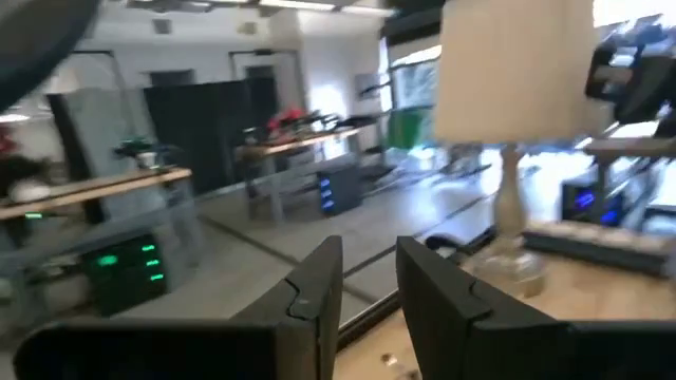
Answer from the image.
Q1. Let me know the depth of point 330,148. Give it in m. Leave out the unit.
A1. 4.31

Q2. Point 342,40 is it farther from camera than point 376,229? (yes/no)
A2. Yes

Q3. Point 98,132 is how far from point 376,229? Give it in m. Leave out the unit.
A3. 3.06

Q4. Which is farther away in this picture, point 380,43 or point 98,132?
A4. point 380,43

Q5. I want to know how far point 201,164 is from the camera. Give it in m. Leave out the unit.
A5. 4.65

